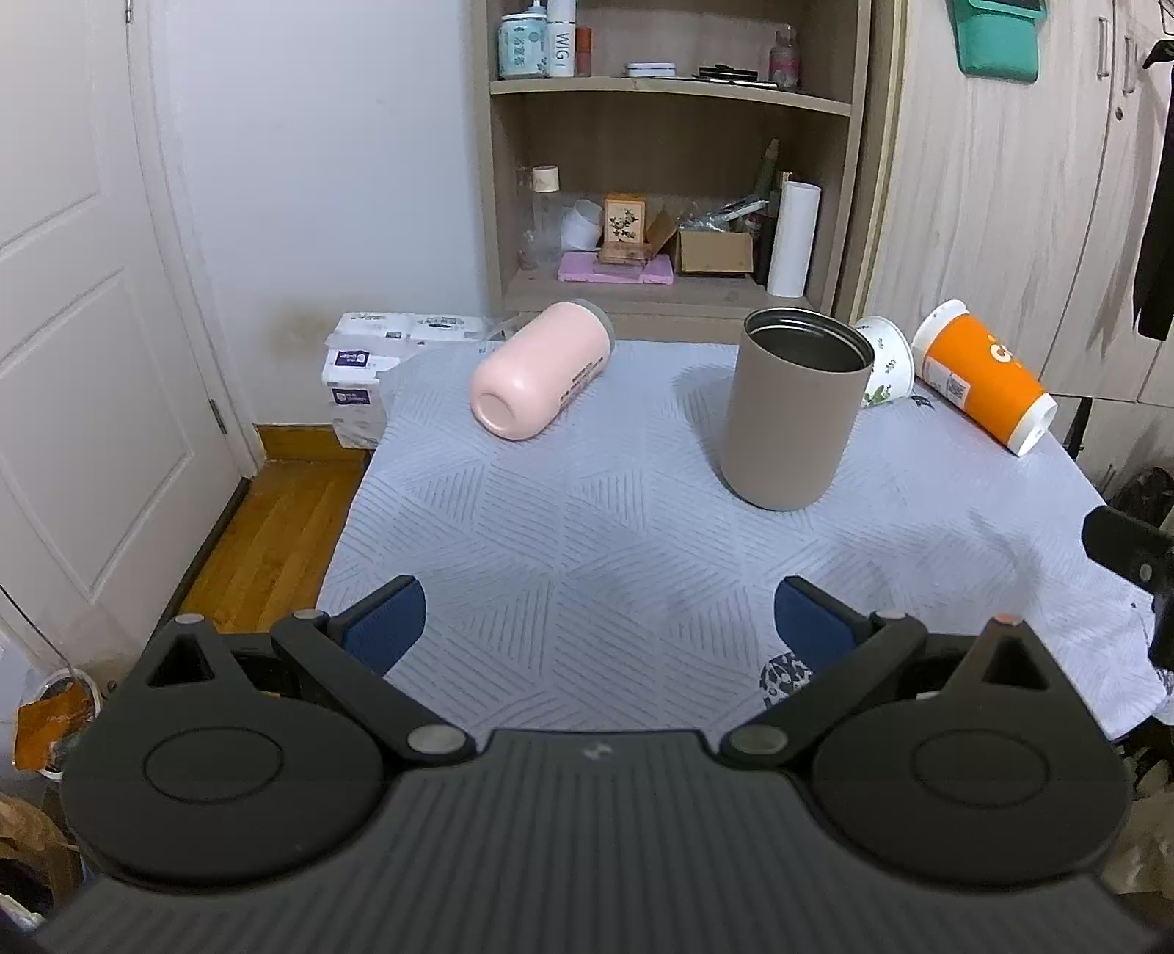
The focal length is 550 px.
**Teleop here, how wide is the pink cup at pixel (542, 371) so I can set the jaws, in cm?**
5.9 cm.

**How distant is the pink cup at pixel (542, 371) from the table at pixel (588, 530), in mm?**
110 mm.

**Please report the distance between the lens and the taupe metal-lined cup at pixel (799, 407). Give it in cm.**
27.1 cm.

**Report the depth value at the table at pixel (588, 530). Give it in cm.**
30.9 cm.

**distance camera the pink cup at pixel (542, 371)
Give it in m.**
0.353 m.

